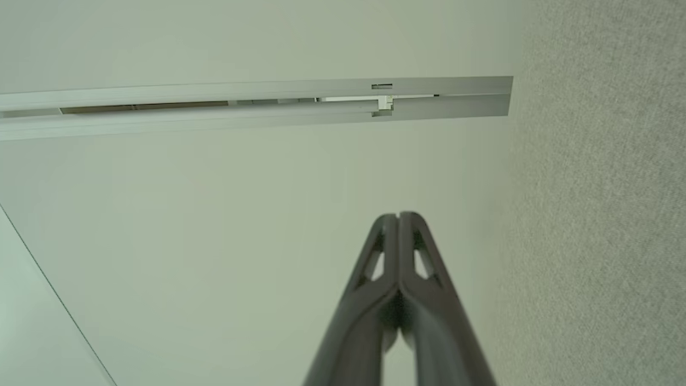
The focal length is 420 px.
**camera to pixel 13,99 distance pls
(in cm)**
Seen from the camera, pixel 13,99 lies at a depth of 77.9 cm.

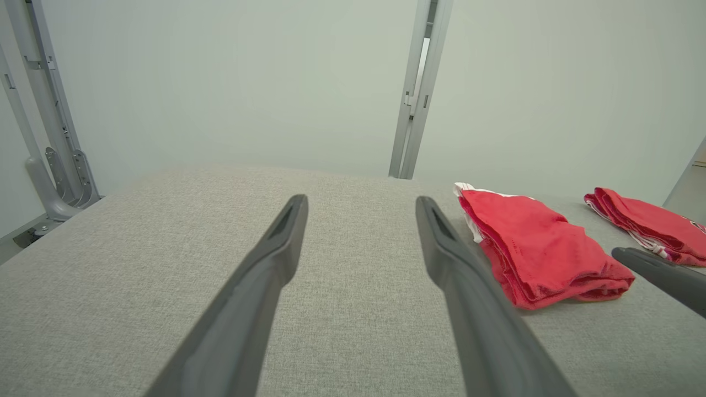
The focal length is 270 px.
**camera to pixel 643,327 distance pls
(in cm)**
Seen from the camera, pixel 643,327 lies at a depth of 26.3 cm.

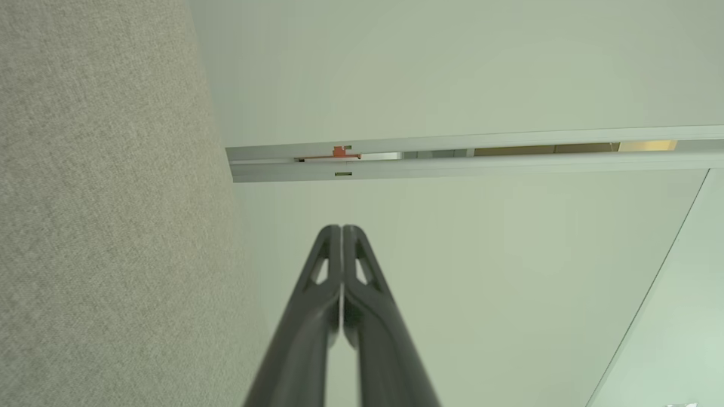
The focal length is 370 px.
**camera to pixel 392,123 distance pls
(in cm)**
Seen from the camera, pixel 392,123 lies at a depth of 72.7 cm.

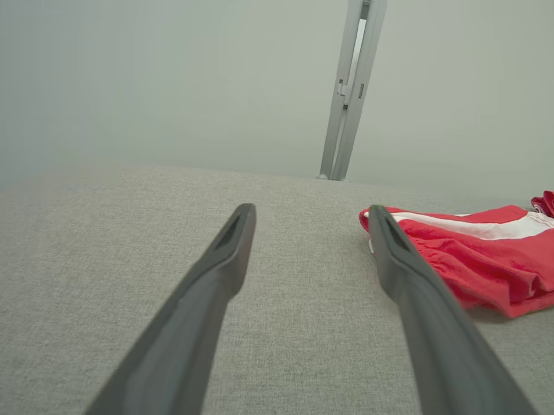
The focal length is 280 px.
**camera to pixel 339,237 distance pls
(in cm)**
Seen from the camera, pixel 339,237 lies at a depth of 33.5 cm.

